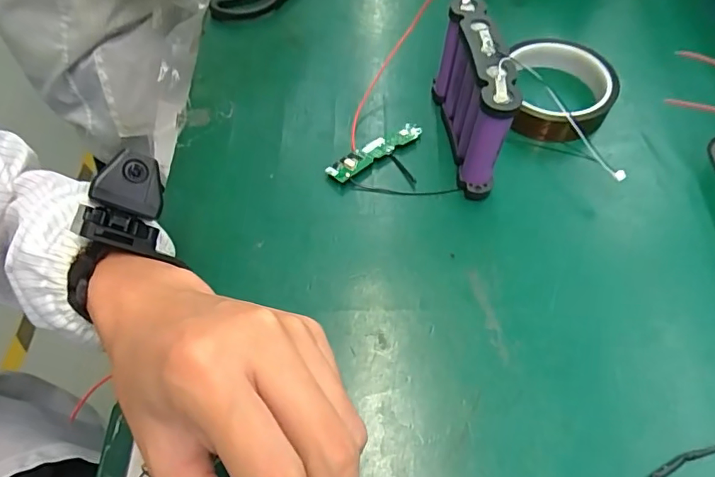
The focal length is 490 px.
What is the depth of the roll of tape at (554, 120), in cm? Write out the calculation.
Endpoints: (522, 90), (619, 90)
Actual span ≈ 7.7 cm
Apparent span = 619 - 522 = 97 px
Distance = focal length · actual span / apparent span = 490 · 7.7 / 97 = 38.9 cm
